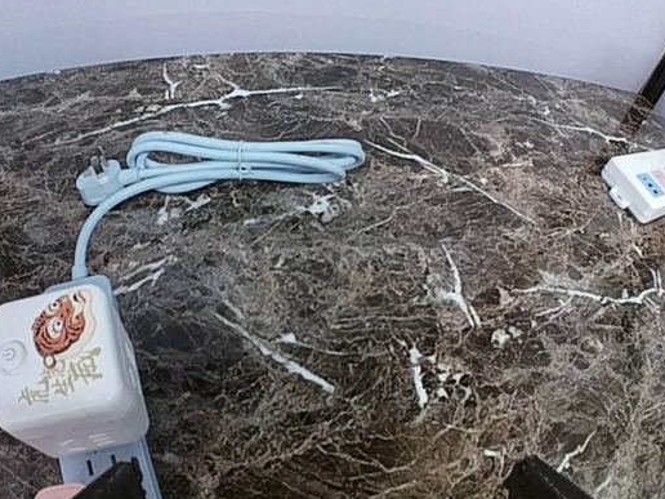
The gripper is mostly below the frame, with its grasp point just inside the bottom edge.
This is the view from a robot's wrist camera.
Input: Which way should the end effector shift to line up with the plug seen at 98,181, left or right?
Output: left
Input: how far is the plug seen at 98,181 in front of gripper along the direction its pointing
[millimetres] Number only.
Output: 219
